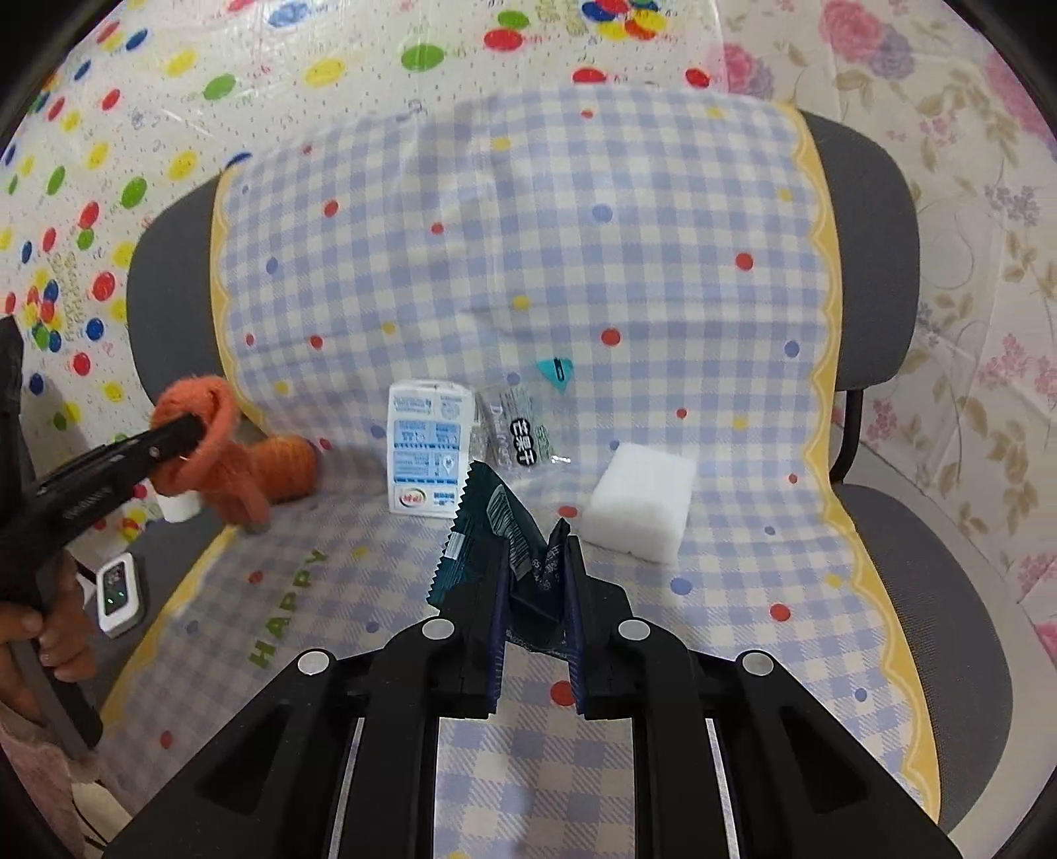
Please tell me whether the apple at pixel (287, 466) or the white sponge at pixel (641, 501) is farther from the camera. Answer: The apple.
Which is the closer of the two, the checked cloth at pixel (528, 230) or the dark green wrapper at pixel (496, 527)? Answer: The dark green wrapper.
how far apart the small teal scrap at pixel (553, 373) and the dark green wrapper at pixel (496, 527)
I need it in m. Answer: 0.225 meters.
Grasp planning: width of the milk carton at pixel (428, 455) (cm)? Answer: 6.6 centimeters.
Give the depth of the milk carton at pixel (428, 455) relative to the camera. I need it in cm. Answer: 31.4 centimeters.
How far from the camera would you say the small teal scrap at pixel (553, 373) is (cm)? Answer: 32.9 centimeters.
